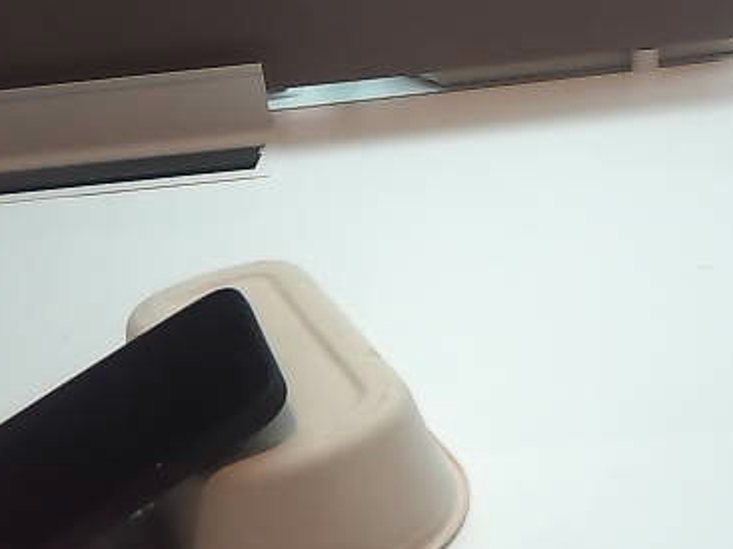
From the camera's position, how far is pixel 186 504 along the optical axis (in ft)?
1.010

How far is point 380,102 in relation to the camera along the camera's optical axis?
781 mm

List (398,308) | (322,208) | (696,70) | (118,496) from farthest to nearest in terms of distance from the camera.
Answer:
(696,70)
(322,208)
(398,308)
(118,496)

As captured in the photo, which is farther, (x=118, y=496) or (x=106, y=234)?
(x=106, y=234)

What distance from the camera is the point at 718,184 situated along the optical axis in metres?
0.551

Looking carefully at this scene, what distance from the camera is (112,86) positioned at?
745mm

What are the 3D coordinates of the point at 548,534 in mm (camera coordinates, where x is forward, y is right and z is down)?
(320, 64, 92)

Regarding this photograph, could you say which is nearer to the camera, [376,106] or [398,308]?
[398,308]

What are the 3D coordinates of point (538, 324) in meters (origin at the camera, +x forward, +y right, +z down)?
(0.440, 0.084, 0.025)

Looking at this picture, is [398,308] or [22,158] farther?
[22,158]

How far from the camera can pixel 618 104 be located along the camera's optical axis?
0.704 meters

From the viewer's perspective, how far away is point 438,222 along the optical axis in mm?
559

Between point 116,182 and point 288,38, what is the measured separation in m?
0.185

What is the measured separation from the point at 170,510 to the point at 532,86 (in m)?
0.553

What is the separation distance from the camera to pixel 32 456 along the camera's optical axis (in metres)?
0.332

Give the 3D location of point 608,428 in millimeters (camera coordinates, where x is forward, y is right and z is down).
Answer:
(366, 98, 63)

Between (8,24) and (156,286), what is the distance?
348mm

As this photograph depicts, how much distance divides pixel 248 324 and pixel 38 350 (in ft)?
0.655

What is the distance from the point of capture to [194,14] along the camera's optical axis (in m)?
0.746

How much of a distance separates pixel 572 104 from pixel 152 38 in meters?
0.347

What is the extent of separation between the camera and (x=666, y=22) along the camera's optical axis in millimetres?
737

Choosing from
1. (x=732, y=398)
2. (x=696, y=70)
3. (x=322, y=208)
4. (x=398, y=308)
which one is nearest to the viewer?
(x=732, y=398)

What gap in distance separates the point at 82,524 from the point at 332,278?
0.239 m
